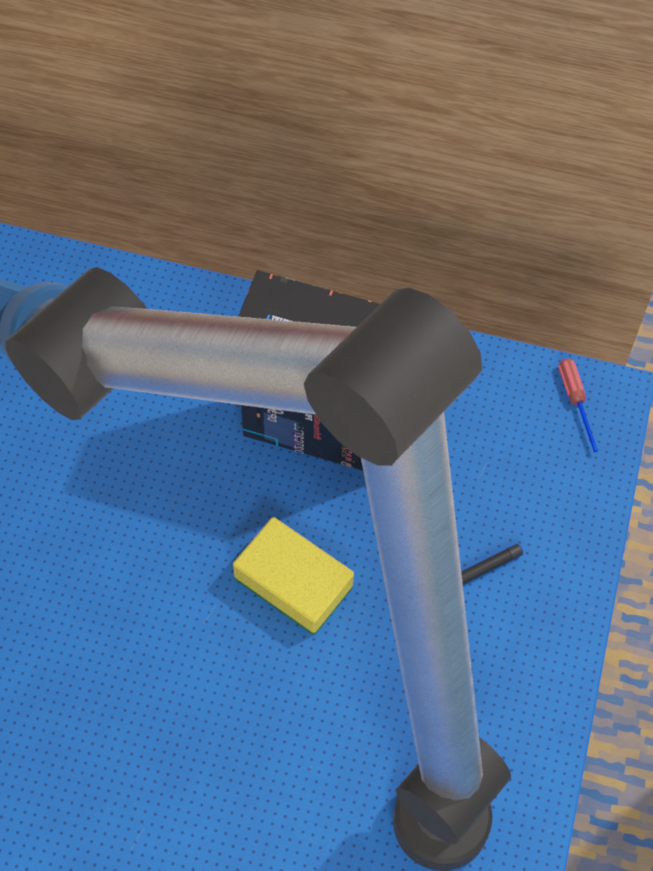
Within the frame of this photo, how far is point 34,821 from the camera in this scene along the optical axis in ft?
4.522

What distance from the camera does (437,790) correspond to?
1.228 meters

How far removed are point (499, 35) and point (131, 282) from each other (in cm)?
50.1

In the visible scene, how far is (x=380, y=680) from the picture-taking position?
1.448 metres

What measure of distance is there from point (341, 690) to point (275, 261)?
929 mm

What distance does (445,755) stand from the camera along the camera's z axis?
3.827 ft

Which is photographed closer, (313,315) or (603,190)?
(313,315)

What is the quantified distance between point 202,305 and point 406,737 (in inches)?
20.50

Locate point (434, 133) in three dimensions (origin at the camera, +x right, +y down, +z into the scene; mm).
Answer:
(134, -374, 1894)

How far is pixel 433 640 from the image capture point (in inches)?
40.06

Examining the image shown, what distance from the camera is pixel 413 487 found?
2.856 ft

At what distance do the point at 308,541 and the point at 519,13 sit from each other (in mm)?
647

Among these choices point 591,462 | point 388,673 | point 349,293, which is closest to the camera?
point 388,673

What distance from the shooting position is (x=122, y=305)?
0.942 meters

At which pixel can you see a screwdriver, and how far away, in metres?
[576,392], 1.584 metres

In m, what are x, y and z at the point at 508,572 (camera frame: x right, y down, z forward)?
(0.180, 0.134, 1.504)

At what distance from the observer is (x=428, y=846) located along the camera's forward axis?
133.9 cm

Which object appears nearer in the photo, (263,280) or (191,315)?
(191,315)
